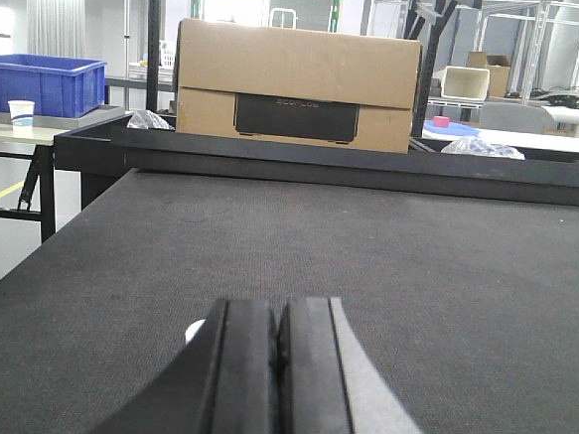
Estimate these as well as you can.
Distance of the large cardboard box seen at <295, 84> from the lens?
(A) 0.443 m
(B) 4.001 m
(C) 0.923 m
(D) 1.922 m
C
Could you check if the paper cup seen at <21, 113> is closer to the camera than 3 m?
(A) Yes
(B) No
A
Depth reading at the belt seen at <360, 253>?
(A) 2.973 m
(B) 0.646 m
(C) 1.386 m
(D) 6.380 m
B
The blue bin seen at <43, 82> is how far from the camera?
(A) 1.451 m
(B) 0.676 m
A
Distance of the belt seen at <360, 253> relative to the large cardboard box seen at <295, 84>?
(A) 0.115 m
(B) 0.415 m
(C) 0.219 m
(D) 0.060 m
B
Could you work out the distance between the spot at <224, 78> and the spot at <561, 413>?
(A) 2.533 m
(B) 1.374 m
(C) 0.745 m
C
